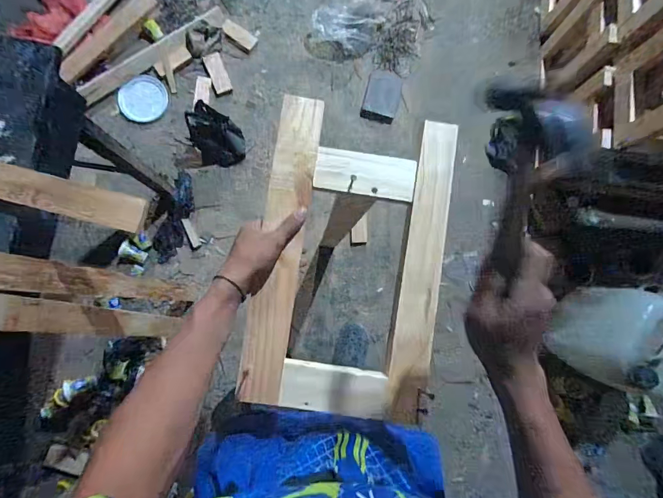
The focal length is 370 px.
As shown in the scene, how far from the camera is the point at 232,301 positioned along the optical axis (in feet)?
1.428

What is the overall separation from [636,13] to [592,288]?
0.913m

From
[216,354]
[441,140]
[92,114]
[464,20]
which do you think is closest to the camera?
[216,354]

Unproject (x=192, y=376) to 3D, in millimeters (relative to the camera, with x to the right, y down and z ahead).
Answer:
(-153, 141, 404)

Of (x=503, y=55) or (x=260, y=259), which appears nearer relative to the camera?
(x=260, y=259)

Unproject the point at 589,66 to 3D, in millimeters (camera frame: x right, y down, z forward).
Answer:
(907, -639, 1283)

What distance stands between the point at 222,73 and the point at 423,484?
151.2 cm

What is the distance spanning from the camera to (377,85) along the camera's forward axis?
154.0 centimetres

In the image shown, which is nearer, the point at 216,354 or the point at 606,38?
the point at 216,354

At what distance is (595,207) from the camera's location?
1503 millimetres

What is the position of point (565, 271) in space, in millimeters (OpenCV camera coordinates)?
(1057, 103, 1649)

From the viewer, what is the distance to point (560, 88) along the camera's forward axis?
1443 mm

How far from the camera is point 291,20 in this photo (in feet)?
4.981

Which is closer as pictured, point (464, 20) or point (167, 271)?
point (167, 271)

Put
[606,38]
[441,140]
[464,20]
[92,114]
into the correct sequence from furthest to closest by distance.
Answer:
[464,20]
[92,114]
[606,38]
[441,140]

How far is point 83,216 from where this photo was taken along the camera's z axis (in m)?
0.620

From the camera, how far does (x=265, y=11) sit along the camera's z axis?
150.4 cm

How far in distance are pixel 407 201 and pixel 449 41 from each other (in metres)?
1.460

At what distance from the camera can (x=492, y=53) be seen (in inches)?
64.40

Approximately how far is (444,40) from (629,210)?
1044 millimetres

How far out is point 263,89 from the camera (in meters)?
1.510

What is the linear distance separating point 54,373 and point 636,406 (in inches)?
76.62

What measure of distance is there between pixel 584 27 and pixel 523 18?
355 millimetres
